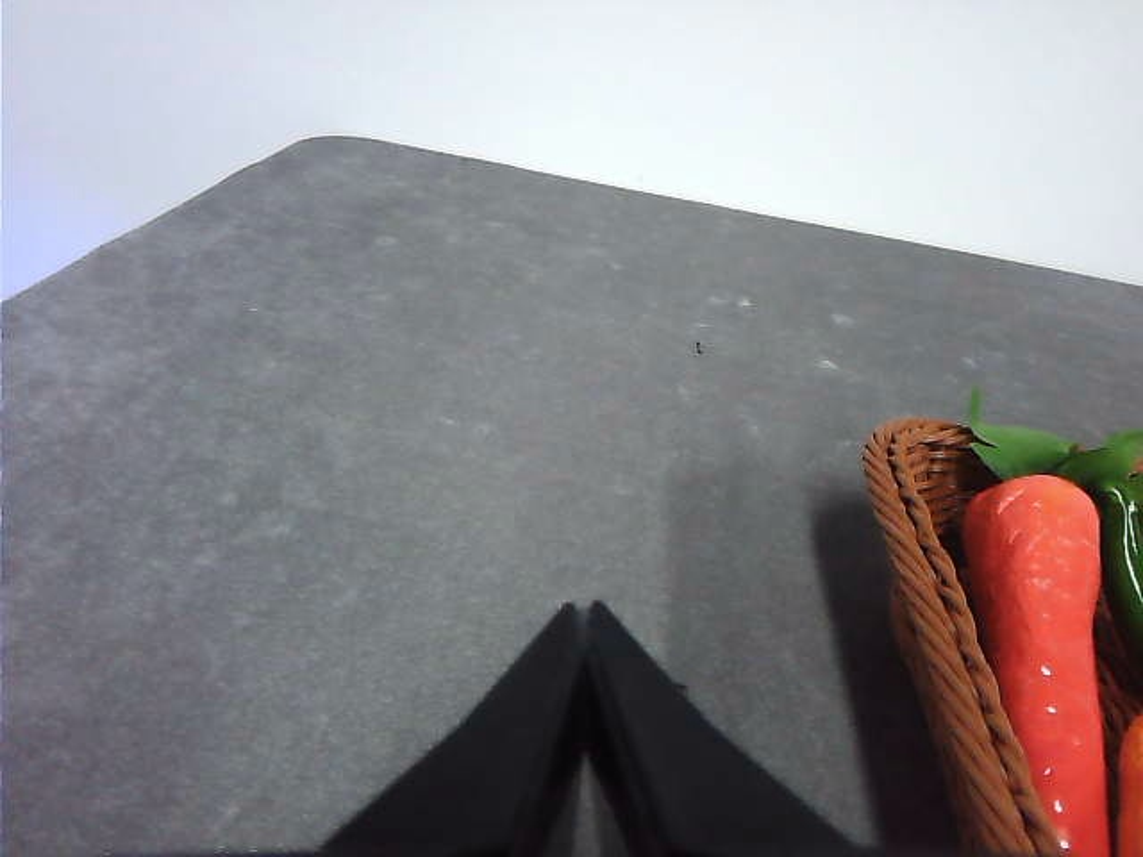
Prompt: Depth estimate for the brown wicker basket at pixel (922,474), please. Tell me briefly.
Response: 30.2 centimeters or so.

